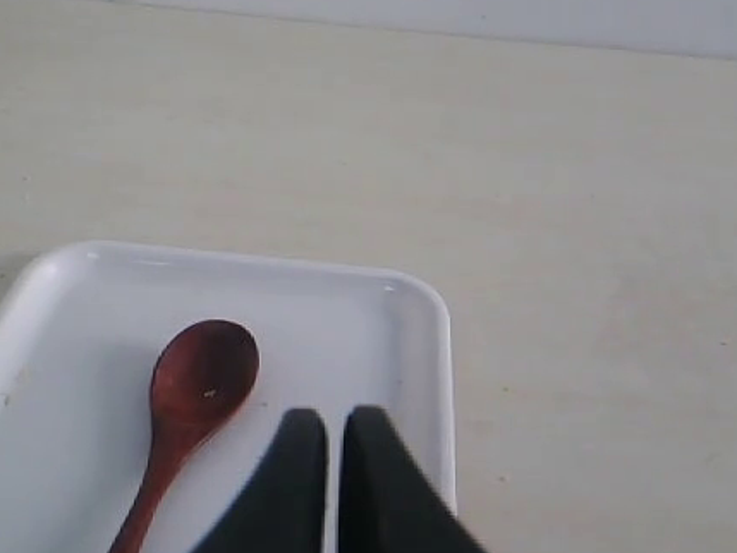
- What's nearer the camera in this picture, the spot at pixel <134, 467> or the spot at pixel <380, 162>?
(A) the spot at pixel <380, 162>
(B) the spot at pixel <134, 467>
- B
- What's nearer the camera in this picture, the spot at pixel <380, 138> or the spot at pixel <663, 454>?
(A) the spot at pixel <663, 454>
(B) the spot at pixel <380, 138>
- A
- What's nearer the camera in this picture, the spot at pixel <579, 459> or the spot at pixel <71, 201>?
(A) the spot at pixel <579, 459>
(B) the spot at pixel <71, 201>
- A
- Need depth of the spot at pixel <60, 371> from the camera.
(A) 0.570 metres
(B) 0.920 metres
(C) 0.354 metres
- C
- What distance separates the spot at pixel <60, 371> from the spot at pixel <663, 454>?
(A) 0.248 metres
(B) 0.117 metres
(C) 0.056 metres
- A
